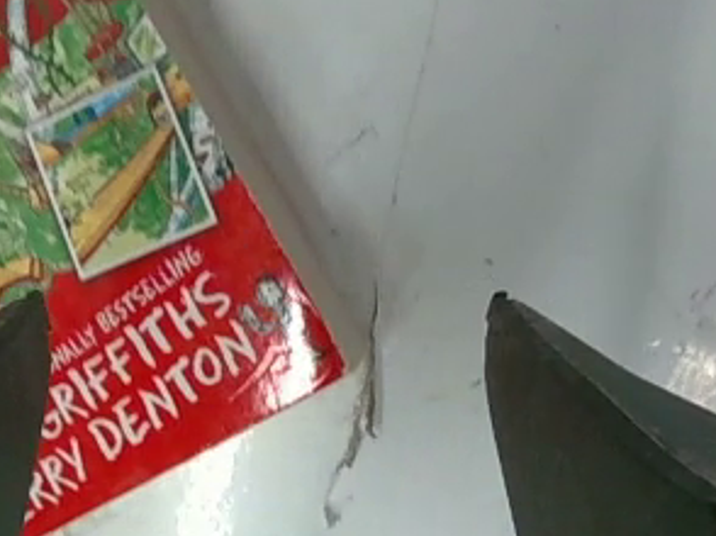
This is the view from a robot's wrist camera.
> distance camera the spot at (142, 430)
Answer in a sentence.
Seen from the camera, the spot at (142, 430) lies at a depth of 22 cm.
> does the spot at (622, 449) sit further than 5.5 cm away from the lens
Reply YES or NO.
YES
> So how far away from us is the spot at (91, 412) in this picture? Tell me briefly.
The spot at (91, 412) is at a depth of 22 cm.
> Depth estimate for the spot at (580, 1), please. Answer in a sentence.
The range from the camera to the spot at (580, 1) is 21 cm.
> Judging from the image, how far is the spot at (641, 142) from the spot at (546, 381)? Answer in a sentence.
The segment joining the spot at (641, 142) and the spot at (546, 381) has a length of 11 cm.
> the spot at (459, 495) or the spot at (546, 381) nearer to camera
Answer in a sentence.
Looking at the spot at (459, 495) and the spot at (546, 381), what sits nearer the lens is the spot at (546, 381).
